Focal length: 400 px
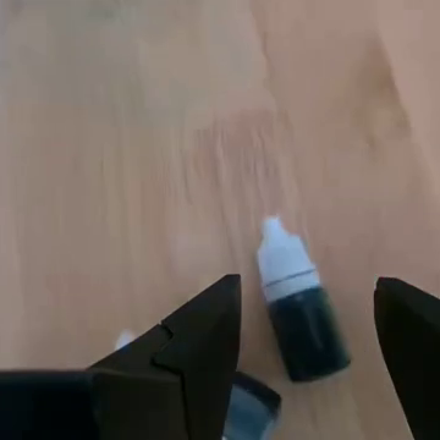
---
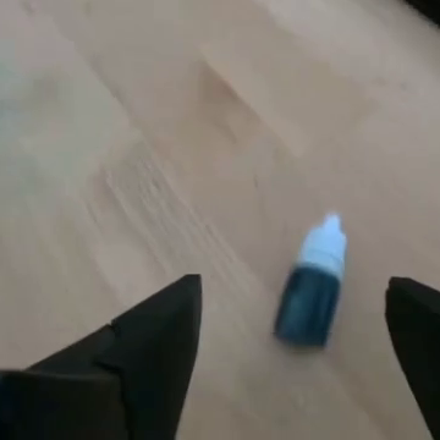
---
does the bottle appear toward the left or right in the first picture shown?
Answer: right
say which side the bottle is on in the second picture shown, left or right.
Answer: right
